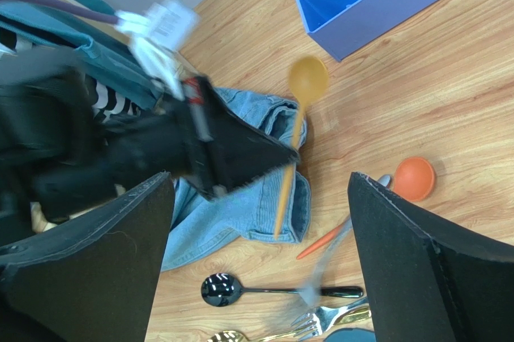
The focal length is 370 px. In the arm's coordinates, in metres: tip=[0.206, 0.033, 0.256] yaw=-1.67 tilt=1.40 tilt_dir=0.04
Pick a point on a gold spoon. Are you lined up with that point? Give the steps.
Gold spoon: pixel (359, 314)
Going straight down, the gripper lands at: (436, 255)
Error right in the picture ≈ -0.080 m
Error up in the picture ≈ -0.046 m
Picture right, in the arm's axes = (cos(yaw), sin(yaw)) = (cos(-1.67), sin(-1.67)) = (-0.099, -0.995)
Picture up, in the arm's axes = (-sin(yaw), cos(yaw)) = (0.995, -0.099)
Move = error right × picture right + error up × picture up = -0.080 × (-0.099, -0.995) + (-0.046) × (0.995, -0.099) = (-0.038, 0.084) m
New position = tip + move = (0.206, 0.033) + (-0.038, 0.084) = (0.168, 0.117) m
Distance to move = √((-0.038)² + 0.084²) = 0.092 m
Lined up (within 0.02 m)? 0.092 ≥ 0.02, so no
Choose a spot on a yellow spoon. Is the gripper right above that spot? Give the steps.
Yellow spoon: pixel (309, 74)
Going straight down, the gripper lands at: (436, 255)
Error right in the picture ≈ -0.057 m
Error up in the picture ≈ 0.164 m
Picture right, in the arm's axes = (cos(yaw), sin(yaw)) = (cos(-1.67), sin(-1.67)) = (-0.099, -0.995)
Picture up, in the arm's axes = (-sin(yaw), cos(yaw)) = (0.995, -0.099)
Move = error right × picture right + error up × picture up = -0.057 × (-0.099, -0.995) + 0.164 × (0.995, -0.099) = (0.169, 0.040) m
New position = tip + move = (0.206, 0.033) + (0.169, 0.040) = (0.375, 0.073) m
Distance to move = √(0.169² + 0.040²) = 0.174 m
Lined up (within 0.02 m)? 0.174 ≥ 0.02, so no
